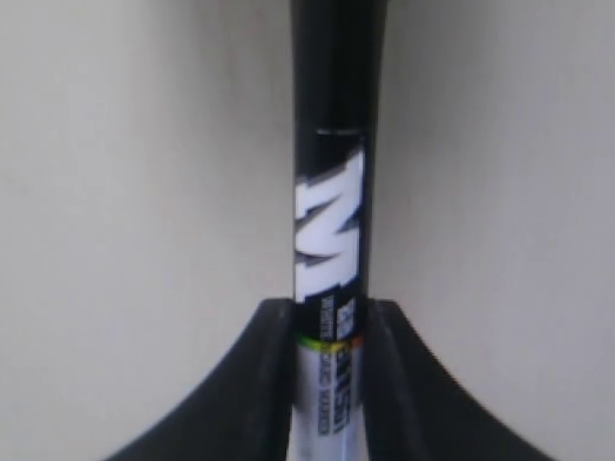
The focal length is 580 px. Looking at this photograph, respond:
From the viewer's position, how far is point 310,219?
0.313 feet

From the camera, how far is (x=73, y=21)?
0.12 metres

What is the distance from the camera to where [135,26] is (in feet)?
0.40

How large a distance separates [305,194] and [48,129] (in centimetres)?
7.5

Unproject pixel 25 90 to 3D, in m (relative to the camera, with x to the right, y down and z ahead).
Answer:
(-0.064, -0.032, 0.132)

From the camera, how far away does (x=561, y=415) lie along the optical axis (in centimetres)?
16.7

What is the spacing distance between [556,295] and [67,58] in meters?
0.13

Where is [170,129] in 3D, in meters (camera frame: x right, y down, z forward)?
(-0.031, -0.023, 0.133)

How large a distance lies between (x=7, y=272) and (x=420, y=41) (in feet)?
0.40

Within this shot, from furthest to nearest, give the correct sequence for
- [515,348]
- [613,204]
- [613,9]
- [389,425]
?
[515,348] → [613,204] → [613,9] → [389,425]

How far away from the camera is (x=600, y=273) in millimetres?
142

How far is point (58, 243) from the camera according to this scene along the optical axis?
0.15 m

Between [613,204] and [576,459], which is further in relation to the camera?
[576,459]

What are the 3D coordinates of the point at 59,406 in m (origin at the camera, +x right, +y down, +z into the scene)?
(-0.074, 0.052, 0.182)

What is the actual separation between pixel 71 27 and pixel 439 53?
3.10 inches

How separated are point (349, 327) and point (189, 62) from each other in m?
0.07

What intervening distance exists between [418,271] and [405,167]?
0.03 metres

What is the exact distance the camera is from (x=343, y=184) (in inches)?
3.61

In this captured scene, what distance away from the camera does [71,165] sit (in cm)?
14.1

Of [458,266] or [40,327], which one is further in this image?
[40,327]

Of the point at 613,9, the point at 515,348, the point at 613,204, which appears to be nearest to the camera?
the point at 613,9

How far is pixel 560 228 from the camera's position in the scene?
5.39 inches

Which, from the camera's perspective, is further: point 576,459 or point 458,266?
point 576,459
